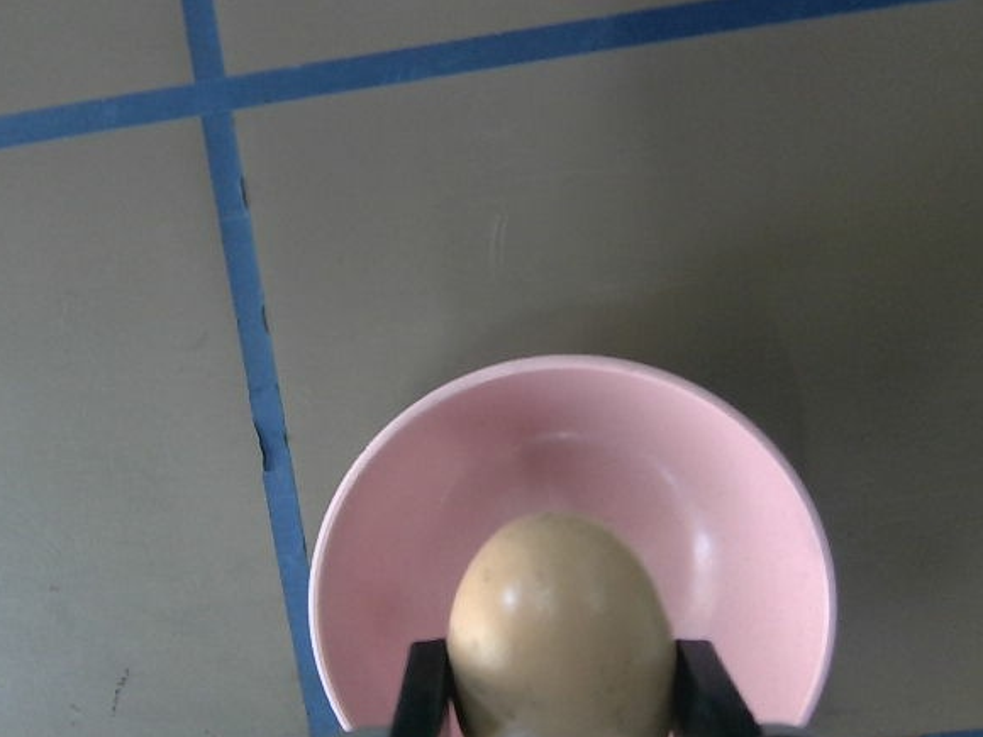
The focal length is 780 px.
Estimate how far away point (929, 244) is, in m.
0.235
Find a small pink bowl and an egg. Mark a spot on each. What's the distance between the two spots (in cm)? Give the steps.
Small pink bowl: pixel (621, 444), depth ≈ 23.1 cm
Egg: pixel (560, 648), depth ≈ 13.4 cm
Difference across the image ≈ 3.9 cm
Depth difference = 23.1 - 13.4 = 9.7 cm
Total distance = √(difference across the image² + depth difference²) = √(3.9² + 9.7²) = 10.5 cm
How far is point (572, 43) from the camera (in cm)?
23.2
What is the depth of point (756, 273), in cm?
23.8
